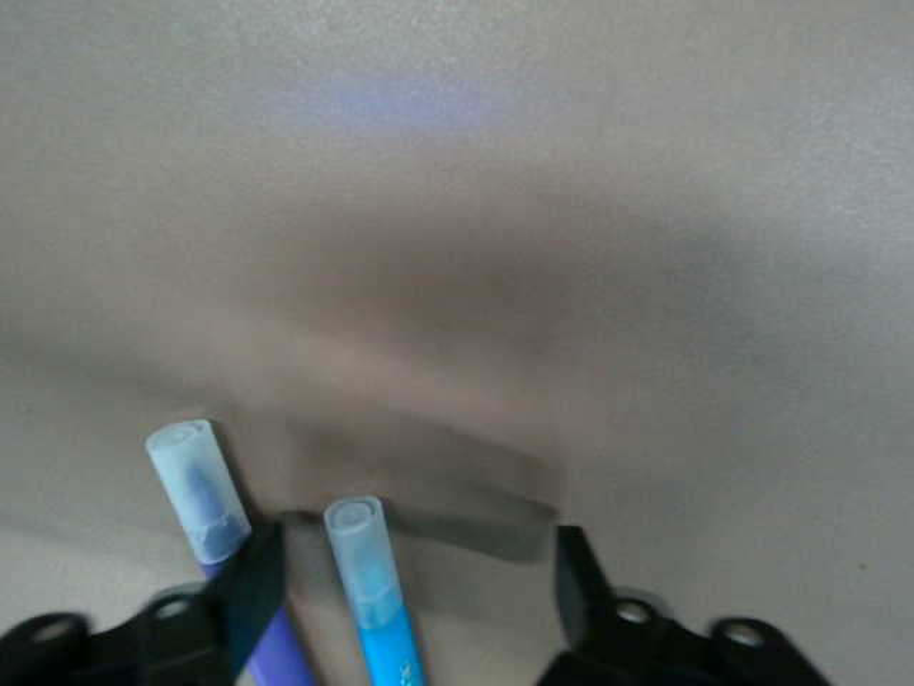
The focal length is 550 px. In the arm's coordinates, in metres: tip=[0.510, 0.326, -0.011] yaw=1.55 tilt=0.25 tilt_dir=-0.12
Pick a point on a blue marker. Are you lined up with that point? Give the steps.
Blue marker: pixel (357, 528)
Spot straight below the gripper: (423, 546)
Offset right in the picture ≈ -0.016 m
Offset up in the picture ≈ 0.016 m
Picture right, in the arm's axes = (cos(yaw), sin(yaw)) = (cos(1.55), sin(1.55)) = (0.021, 1.000)
Picture up, in the arm's axes = (-sin(yaw), cos(yaw)) = (-1.000, 0.021)
Move = offset right · picture right + offset up · picture up = -0.016 · (0.021, 1.000) + 0.016 · (-1.000, 0.021) = (-0.016, -0.016) m
Goal = tip + move = (0.510, 0.326) + (-0.016, -0.016) = (0.494, 0.310) m
Length of the move = √((-0.016)² + (-0.016)²) = 0.023 m
Lined up (within 0.02 m)? 0.023 ≥ 0.02, so no
